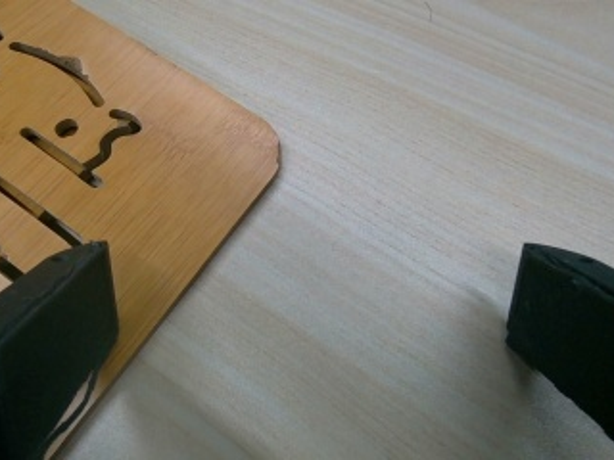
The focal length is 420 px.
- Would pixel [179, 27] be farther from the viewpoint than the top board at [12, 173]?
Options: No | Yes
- Yes
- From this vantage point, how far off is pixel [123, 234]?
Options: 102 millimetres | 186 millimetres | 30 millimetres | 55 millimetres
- 102 millimetres
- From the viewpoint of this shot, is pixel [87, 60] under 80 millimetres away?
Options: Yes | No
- No
